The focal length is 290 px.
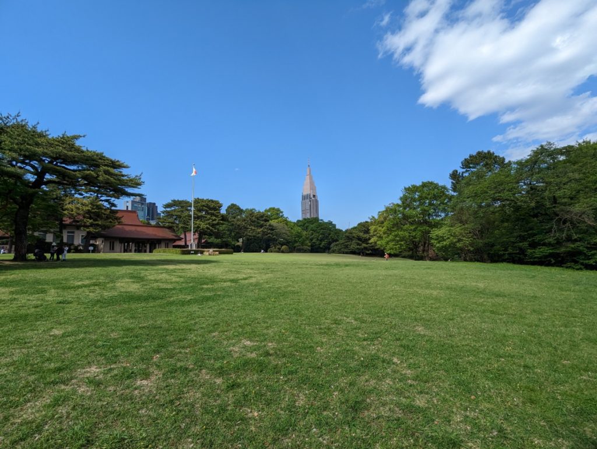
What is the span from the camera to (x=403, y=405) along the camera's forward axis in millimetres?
2773

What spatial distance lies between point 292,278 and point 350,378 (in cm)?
878

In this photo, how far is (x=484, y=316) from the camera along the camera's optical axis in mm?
6148

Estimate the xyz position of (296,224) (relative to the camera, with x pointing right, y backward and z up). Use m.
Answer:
(-0.53, -76.69, 0.00)

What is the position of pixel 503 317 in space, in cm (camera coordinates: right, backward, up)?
(424, -609, -193)

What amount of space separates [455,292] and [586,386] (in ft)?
20.2

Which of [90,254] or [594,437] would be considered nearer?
[594,437]

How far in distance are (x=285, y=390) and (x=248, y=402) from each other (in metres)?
0.40

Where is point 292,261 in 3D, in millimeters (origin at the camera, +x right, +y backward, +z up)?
(-526, -25266, -3156)

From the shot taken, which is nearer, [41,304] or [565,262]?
[41,304]

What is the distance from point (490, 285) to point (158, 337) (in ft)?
36.7

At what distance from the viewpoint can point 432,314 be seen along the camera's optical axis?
6266 mm

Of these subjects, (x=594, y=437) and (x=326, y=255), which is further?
(x=326, y=255)

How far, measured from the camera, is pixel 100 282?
9.29 m

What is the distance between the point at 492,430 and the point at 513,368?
61.5 inches

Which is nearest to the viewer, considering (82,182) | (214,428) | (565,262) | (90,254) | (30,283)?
(214,428)

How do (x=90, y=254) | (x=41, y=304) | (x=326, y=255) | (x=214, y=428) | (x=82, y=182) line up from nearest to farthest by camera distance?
(x=214, y=428) → (x=41, y=304) → (x=82, y=182) → (x=90, y=254) → (x=326, y=255)

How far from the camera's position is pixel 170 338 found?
4.38 m

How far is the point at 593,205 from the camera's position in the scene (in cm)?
1925

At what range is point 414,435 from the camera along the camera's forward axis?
2375mm

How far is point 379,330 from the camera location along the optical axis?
505cm

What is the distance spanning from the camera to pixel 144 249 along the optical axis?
152 ft

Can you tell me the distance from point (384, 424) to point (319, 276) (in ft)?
34.5
